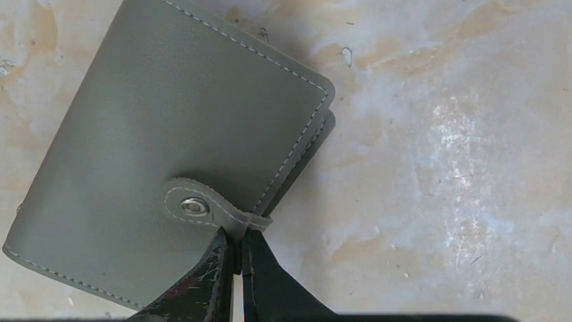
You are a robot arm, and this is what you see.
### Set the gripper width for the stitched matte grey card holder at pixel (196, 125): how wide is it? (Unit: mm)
~73 mm.

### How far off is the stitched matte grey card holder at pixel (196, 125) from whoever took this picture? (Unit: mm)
~134 mm.

